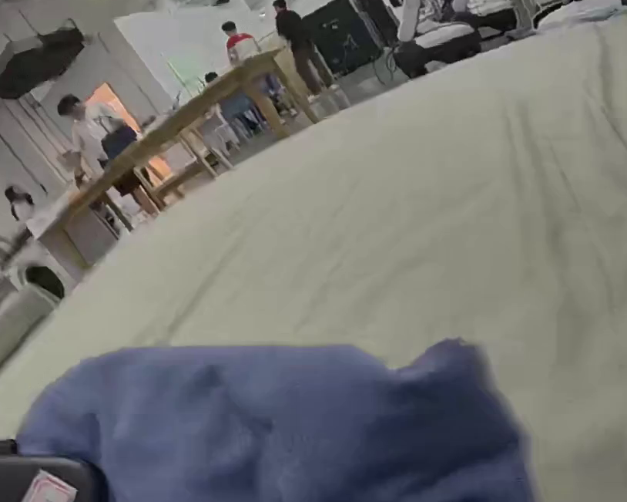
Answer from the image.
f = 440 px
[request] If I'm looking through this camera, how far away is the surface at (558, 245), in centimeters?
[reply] 20.9 centimeters.
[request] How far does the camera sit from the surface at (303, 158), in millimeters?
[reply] 751 millimeters.
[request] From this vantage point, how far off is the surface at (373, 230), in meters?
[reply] 0.338 meters.
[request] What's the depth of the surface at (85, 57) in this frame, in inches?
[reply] 259.6 inches.
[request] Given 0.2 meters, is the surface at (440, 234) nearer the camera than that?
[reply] No.
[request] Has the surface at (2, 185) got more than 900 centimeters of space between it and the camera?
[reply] No.
